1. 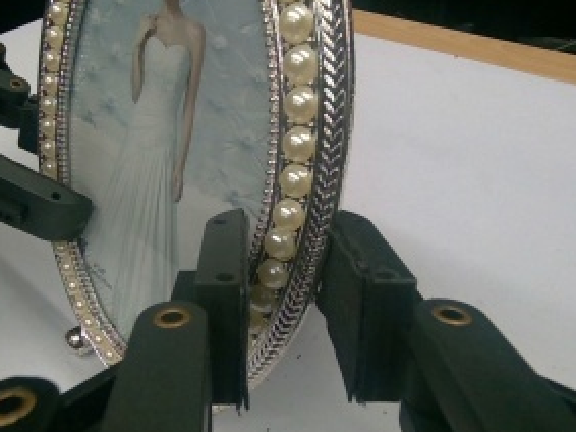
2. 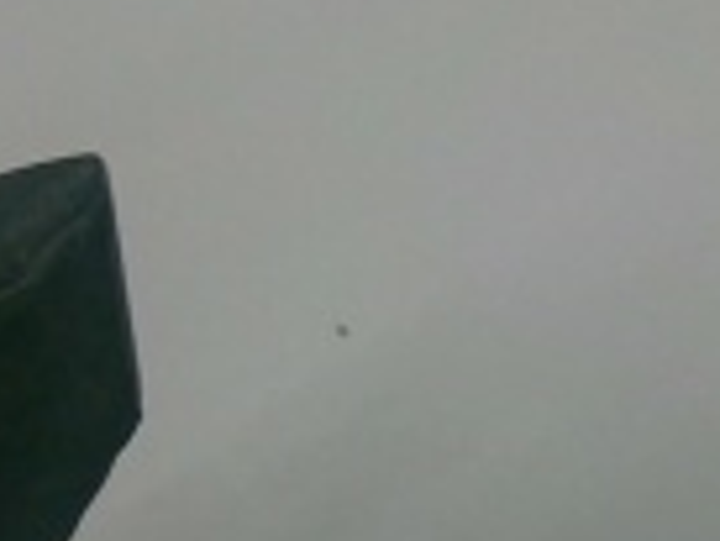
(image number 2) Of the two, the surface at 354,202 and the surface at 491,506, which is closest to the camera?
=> The surface at 491,506
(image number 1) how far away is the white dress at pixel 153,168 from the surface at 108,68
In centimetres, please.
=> 3.7 centimeters
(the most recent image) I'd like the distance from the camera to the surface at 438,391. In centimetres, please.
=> 17.0 centimeters
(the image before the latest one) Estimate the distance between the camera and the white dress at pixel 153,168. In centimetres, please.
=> 12.4 centimeters
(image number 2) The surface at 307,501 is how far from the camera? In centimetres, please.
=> 16.2 centimeters
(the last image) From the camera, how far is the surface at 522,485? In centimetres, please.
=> 15.6 centimeters
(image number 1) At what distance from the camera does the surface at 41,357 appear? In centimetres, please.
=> 17.7 centimeters
